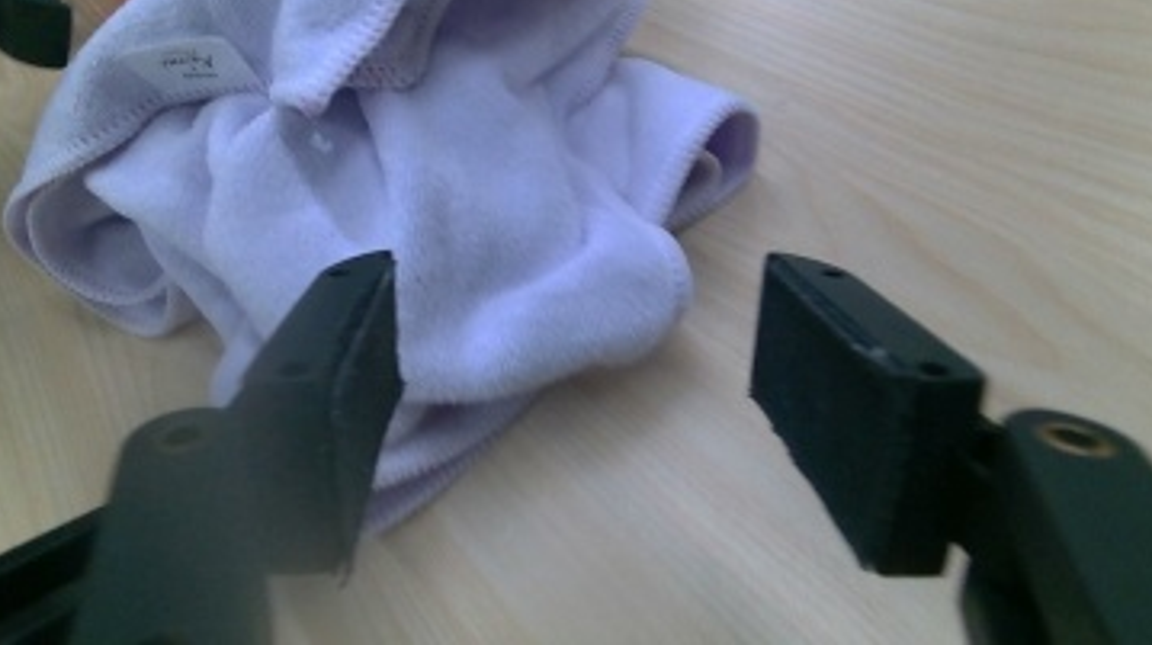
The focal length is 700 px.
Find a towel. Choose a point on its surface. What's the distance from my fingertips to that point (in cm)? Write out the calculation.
Where the fingertips would meet: pixel (570, 300), depth: about 11.2 cm
Towel: pixel (399, 149), depth: about 17.1 cm
Ahead = object depth - fingertip depth = 17.1 - 11.2 = 5.9 cm
Right of the fingertips: about -3.7 cm
Down from the fingertips: about -3.3 cm
Distance = sqrt(ahead^2 + right^2 + down^2) = sqrt(5.9^2 + (-3.7)^2 + (-3.3)^2) = 7.7 cm
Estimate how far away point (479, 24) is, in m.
0.19
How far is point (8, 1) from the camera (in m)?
0.18
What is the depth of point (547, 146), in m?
0.18
